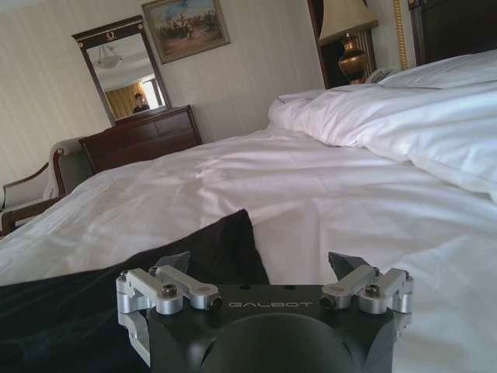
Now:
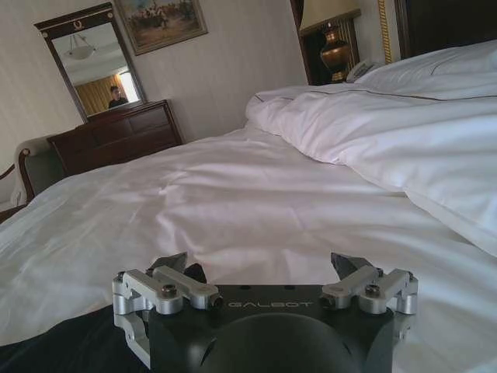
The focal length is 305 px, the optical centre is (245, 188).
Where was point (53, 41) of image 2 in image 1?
[88, 50]
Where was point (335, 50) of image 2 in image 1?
[353, 59]
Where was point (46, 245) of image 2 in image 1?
[103, 215]
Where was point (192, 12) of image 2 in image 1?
[216, 24]
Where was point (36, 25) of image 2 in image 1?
[73, 36]
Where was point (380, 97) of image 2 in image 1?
[392, 89]
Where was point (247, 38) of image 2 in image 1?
[267, 48]
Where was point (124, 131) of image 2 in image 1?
[150, 134]
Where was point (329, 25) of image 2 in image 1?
[347, 35]
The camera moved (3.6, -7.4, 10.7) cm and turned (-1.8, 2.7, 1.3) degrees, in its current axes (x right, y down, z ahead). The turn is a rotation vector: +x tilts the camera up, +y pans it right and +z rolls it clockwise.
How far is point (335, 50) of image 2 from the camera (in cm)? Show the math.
In image 1: (353, 59)
Lens distortion: small
Without the rotation = (353, 59) rotated by (1.8, -2.7, -1.3) degrees = (335, 47)
Shift in y = 47 - 50 = -3 px, too small to triangulate
Depth ~ 214.8 cm
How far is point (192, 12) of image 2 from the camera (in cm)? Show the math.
In image 1: (216, 24)
Lens distortion: small
Without the rotation = (216, 24) rotated by (1.8, -2.7, -1.3) degrees = (197, 11)
Shift in x = 197 - 192 = 5 px, too small to triangulate
Depth ~ 310.4 cm
